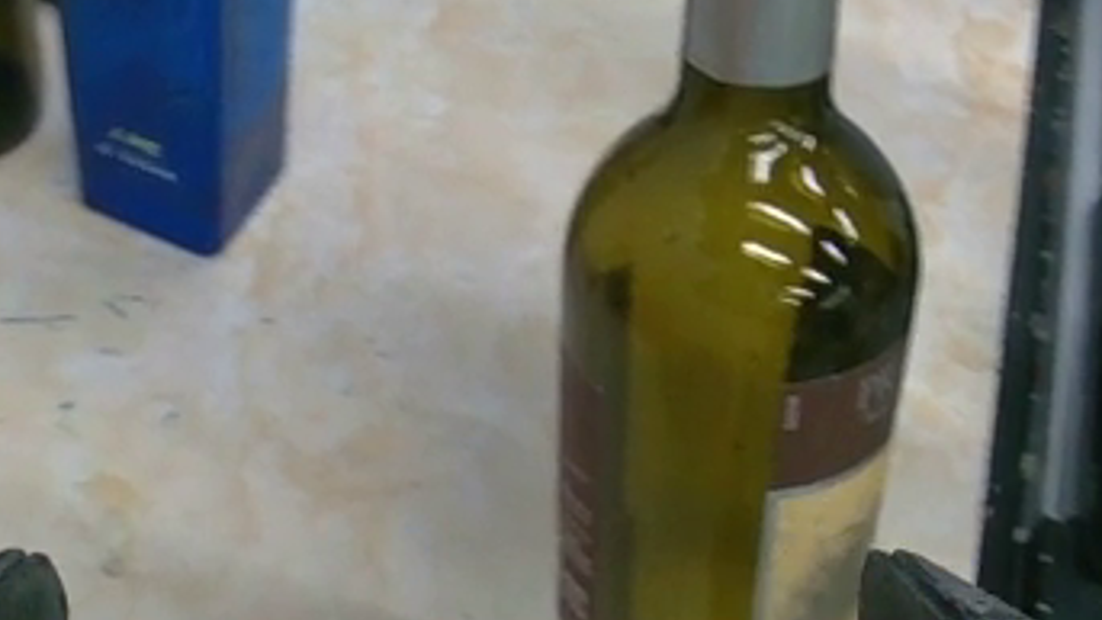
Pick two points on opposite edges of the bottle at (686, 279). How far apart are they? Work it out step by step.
Physical size ≈ 6.9 cm
Endpoints: (563, 277), (916, 285)
Size in pixels = √((916 - 563)² + (285 - 277)²) = 353 px
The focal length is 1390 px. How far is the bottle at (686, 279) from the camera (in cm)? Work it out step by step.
Depth = focal length · physical size / size in pixels = 1390 · 6.9 / 353 = 27.2 cm
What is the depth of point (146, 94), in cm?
45.5
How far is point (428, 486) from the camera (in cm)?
46.2
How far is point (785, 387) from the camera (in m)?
0.269
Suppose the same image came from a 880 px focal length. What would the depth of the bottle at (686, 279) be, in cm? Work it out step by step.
Depth = focal length · physical size / size in pixels = 880 · 6.9 / 353 = 17.2 cm
